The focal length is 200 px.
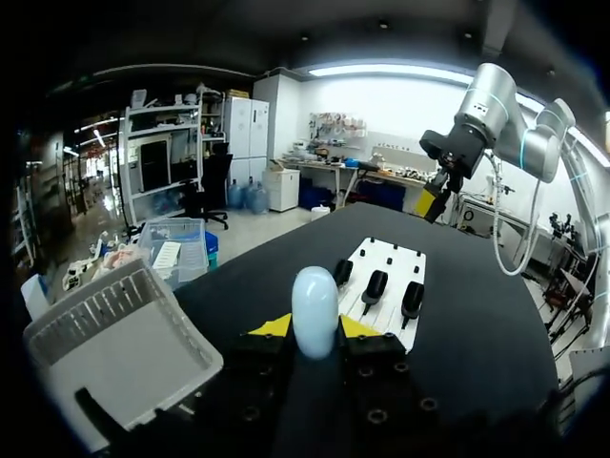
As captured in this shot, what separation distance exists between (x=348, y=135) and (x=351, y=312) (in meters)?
3.41

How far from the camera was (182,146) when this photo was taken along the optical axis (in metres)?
2.41

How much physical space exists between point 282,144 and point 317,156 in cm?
78.1

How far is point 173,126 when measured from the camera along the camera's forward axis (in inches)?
76.19

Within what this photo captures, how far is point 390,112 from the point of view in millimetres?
2610

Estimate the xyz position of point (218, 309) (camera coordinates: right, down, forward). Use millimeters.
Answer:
(-149, 103, 260)

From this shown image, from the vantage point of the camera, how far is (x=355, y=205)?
819mm

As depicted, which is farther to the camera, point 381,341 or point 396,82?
point 396,82

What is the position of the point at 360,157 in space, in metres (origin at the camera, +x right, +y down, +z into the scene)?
(0.696, -1.376, 3.116)

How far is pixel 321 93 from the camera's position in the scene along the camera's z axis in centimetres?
309.5

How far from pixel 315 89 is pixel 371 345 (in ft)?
14.05

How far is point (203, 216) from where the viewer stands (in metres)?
2.27

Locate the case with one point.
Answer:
(314, 310)

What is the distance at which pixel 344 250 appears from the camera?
45.4 cm

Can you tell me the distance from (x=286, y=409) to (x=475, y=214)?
3.24 metres

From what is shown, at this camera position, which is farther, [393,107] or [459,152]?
[393,107]

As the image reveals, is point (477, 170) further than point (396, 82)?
No

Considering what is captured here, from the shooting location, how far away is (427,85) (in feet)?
6.92
